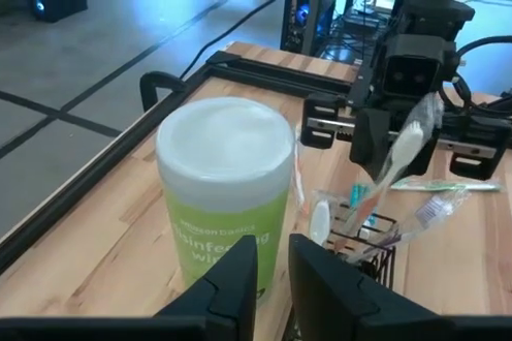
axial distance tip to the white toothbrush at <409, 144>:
0.115 m
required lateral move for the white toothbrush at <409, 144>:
right
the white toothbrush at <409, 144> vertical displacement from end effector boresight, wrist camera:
0.010 m up
